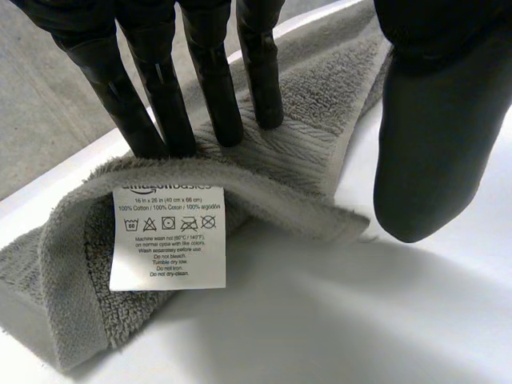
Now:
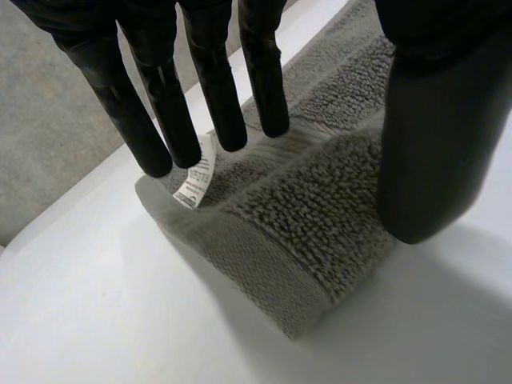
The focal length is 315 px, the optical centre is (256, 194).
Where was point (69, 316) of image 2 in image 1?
out of view
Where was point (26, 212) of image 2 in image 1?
out of view
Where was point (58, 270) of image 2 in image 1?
out of view
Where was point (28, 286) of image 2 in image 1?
out of view
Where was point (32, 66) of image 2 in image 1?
out of view
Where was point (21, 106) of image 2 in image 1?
out of view
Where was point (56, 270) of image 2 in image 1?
out of view
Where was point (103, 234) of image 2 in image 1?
out of view
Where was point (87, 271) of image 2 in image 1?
out of view
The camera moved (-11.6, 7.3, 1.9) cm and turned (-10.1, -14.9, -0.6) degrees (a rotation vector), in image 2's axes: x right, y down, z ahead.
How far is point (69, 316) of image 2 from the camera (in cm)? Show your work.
In image 1: out of view, so can't triangulate
Depth ≈ 22.5 cm
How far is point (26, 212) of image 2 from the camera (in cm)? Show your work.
In image 1: out of view, so can't triangulate
Depth ≈ 57.3 cm
